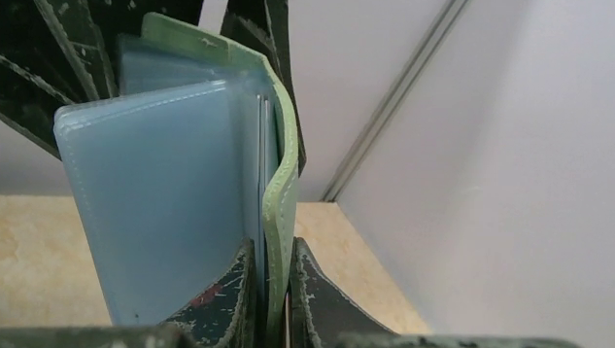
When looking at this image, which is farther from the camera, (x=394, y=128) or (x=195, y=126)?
(x=394, y=128)

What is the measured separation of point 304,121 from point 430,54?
11.51 inches

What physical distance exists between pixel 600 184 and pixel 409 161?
34.2 cm

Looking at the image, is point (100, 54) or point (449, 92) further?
point (449, 92)

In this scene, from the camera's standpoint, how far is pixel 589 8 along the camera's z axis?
669 millimetres

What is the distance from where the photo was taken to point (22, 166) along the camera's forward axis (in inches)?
24.92

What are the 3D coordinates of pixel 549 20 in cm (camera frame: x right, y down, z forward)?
(39.7, -25.1, 71.2)

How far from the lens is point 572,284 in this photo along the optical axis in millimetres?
654

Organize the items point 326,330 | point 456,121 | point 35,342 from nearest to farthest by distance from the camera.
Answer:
point 35,342 → point 326,330 → point 456,121

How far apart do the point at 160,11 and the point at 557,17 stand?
72.2 centimetres

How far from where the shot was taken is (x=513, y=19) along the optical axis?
29.74 inches

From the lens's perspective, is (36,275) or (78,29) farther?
(36,275)

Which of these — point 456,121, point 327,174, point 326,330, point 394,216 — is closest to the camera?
point 326,330

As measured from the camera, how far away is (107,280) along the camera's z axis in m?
0.133

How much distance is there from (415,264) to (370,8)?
0.503 m

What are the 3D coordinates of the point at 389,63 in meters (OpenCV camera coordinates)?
(0.165, -0.224, 0.872)

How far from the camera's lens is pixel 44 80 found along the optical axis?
0.147 metres

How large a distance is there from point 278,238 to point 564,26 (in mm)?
763

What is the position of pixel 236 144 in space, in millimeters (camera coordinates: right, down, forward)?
(-25, -10, 145)

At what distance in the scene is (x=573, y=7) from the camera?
68.6 centimetres

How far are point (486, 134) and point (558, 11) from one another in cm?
22.2

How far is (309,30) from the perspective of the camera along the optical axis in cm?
72.9

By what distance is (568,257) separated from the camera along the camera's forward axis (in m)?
0.661
